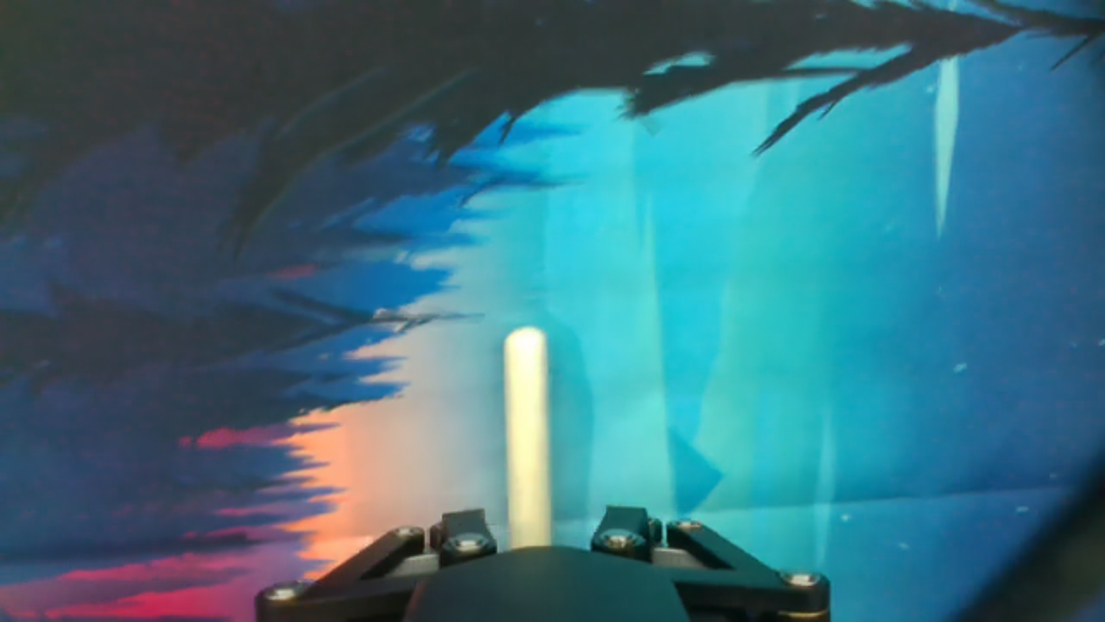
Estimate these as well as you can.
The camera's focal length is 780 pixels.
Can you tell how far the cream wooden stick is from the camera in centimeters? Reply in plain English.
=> Estimated at 28.4 centimeters.
